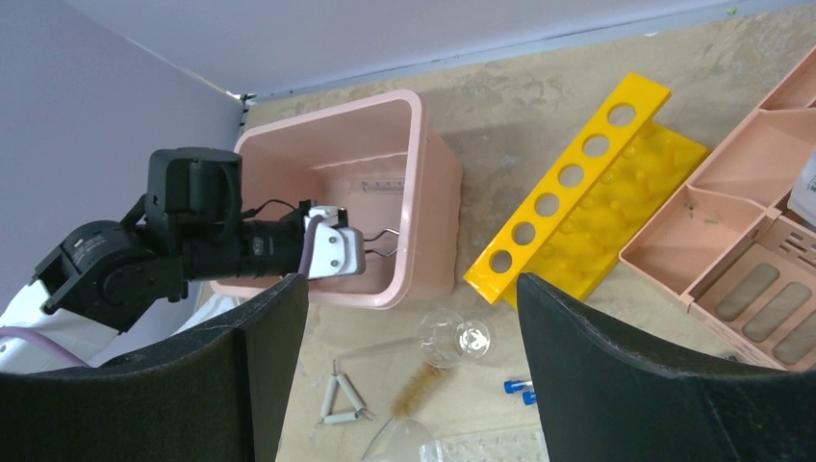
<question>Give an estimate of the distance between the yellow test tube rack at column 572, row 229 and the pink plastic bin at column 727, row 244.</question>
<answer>The Euclidean distance from the yellow test tube rack at column 572, row 229 to the pink plastic bin at column 727, row 244 measures 0.130 metres.</answer>
